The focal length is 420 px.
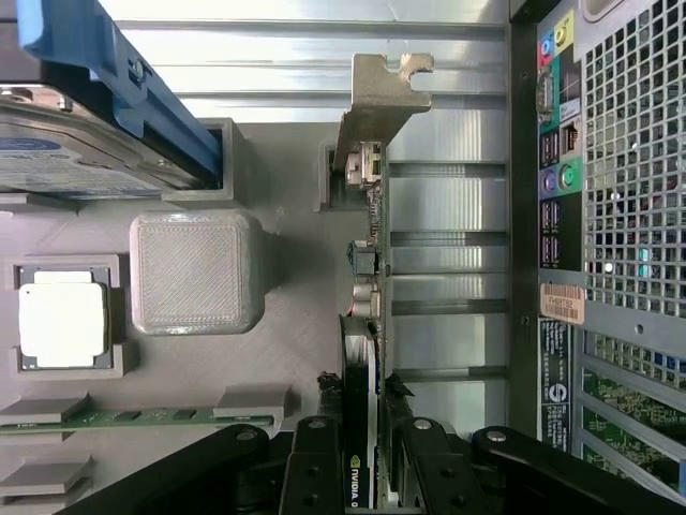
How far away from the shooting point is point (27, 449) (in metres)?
0.230

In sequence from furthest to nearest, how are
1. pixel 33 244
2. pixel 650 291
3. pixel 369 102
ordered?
pixel 33 244 > pixel 650 291 > pixel 369 102

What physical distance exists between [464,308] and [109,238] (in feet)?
0.671

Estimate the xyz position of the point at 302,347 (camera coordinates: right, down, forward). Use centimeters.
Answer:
(-2.2, 4.8, 23.9)

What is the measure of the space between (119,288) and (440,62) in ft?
0.719

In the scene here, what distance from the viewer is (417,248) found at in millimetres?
247

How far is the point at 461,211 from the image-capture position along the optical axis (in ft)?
0.810

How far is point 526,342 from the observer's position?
0.234m

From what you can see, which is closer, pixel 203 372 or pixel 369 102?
pixel 369 102

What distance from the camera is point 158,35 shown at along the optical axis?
237mm

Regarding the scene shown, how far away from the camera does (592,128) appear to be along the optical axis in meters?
0.189

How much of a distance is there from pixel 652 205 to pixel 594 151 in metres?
0.042

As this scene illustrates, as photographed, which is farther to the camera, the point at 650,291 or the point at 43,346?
the point at 43,346

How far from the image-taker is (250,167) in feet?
0.768

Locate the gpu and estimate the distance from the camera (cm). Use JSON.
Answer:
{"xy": [360, 354], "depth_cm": 14.1}

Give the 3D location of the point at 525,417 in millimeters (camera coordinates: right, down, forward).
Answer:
(104, 88, 236)

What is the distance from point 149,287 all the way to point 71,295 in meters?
0.155

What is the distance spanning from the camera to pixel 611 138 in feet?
0.579
